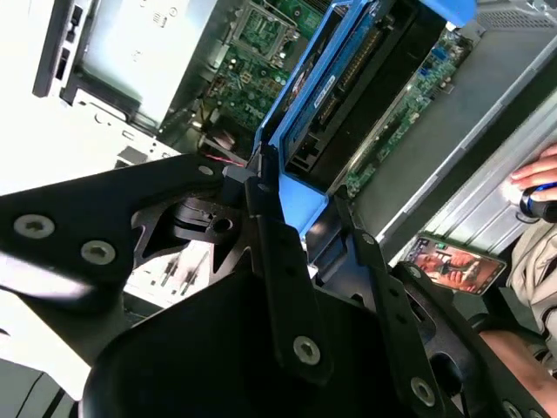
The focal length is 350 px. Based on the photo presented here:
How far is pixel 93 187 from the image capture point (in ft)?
0.263

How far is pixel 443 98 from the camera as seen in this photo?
0.406 metres

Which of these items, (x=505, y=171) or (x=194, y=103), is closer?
(x=194, y=103)

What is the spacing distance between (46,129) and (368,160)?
0.447 m

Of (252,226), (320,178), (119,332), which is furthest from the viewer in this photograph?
(320,178)

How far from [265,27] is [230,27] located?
1.61 inches

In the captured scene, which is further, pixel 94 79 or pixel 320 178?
pixel 94 79

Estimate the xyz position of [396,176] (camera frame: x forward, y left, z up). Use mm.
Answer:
(405, -140, 37)

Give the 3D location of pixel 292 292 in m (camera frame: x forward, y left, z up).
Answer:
(0.077, -0.004, -0.019)

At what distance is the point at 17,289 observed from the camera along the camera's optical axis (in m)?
0.061

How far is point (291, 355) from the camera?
0.062m

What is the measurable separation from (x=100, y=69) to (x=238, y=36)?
0.161 metres

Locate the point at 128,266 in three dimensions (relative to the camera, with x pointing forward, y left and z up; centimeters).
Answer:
(6.7, 2.9, -1.2)

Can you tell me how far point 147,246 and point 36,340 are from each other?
0.130 ft

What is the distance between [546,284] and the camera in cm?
69.2

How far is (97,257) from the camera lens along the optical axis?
0.215 feet

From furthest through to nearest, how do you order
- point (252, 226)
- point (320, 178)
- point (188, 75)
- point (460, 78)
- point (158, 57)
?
point (460, 78) → point (188, 75) → point (158, 57) → point (320, 178) → point (252, 226)

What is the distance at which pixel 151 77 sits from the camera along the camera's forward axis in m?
0.288

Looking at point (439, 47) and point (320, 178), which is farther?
point (439, 47)

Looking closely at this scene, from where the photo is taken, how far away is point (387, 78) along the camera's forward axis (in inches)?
5.25

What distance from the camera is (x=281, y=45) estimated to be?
0.396m

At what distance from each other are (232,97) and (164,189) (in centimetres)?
36.3

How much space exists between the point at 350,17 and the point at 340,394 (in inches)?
5.31
